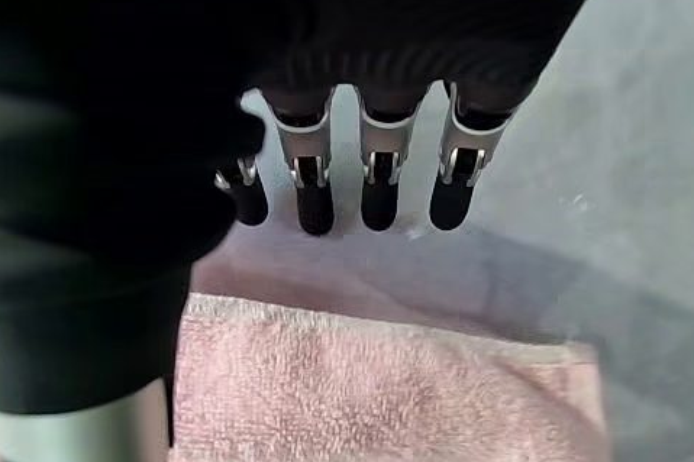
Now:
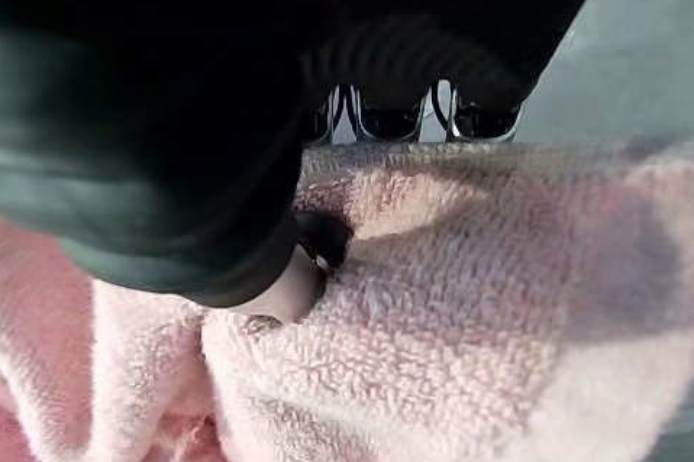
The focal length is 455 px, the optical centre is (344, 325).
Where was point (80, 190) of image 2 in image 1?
moved
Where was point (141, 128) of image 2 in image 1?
on the gripper
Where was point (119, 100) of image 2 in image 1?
on the gripper
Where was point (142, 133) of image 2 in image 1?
on the gripper
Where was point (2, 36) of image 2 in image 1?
on the gripper
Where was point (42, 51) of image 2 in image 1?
on the gripper
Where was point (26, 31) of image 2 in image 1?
on the gripper
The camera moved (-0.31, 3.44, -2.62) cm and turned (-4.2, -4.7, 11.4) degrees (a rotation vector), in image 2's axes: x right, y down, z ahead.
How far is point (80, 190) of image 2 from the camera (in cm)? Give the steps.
Match in image 1: it moved, so can't triangulate
Depth by eye ≈ 5.6 cm
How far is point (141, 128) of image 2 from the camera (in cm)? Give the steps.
Match in image 1: it moves with the camera, so can't triangulate
Depth by eye ≈ 5.2 cm
